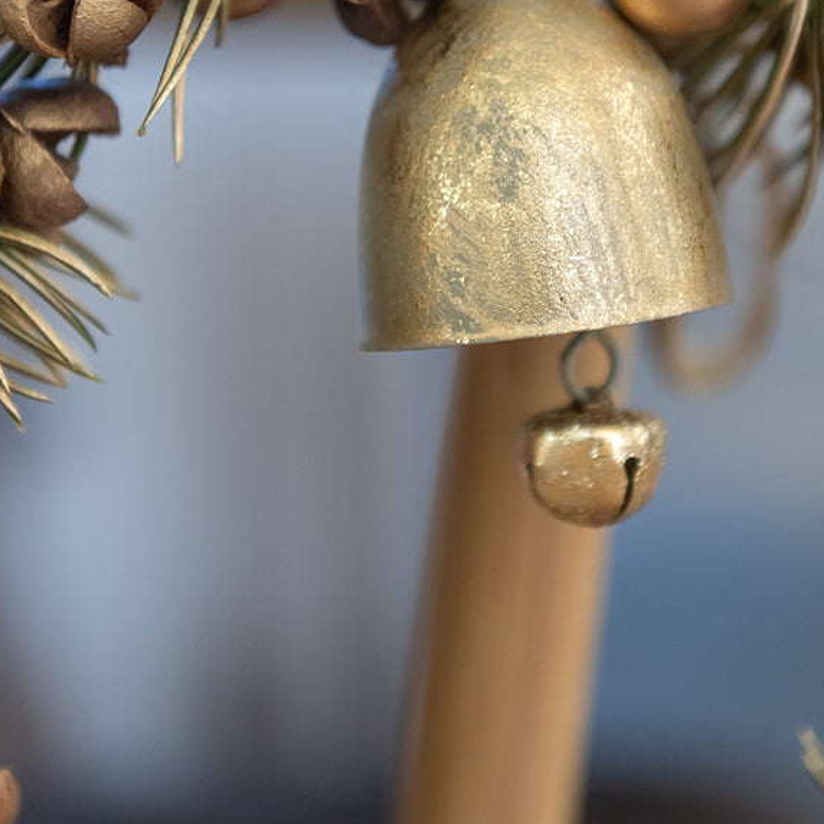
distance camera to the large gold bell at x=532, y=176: 26.8 cm
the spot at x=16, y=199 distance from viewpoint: 28.0 cm
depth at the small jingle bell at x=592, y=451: 28.0 cm
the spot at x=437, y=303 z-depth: 26.8 cm
